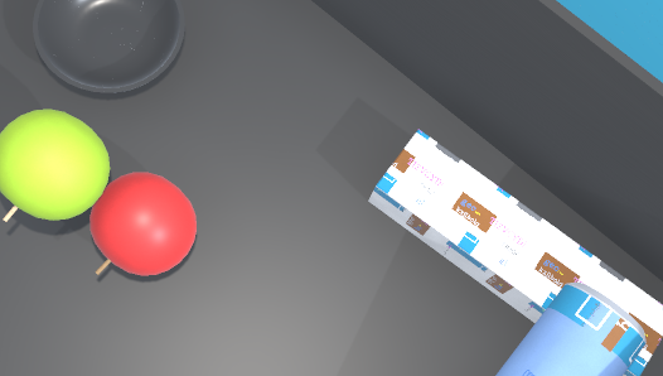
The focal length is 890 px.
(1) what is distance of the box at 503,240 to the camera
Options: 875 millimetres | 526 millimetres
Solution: 526 millimetres
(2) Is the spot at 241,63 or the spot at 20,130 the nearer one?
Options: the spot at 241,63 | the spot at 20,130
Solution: the spot at 20,130
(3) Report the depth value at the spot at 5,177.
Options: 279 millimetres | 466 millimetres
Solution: 466 millimetres
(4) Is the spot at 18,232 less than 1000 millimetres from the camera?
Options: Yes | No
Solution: Yes
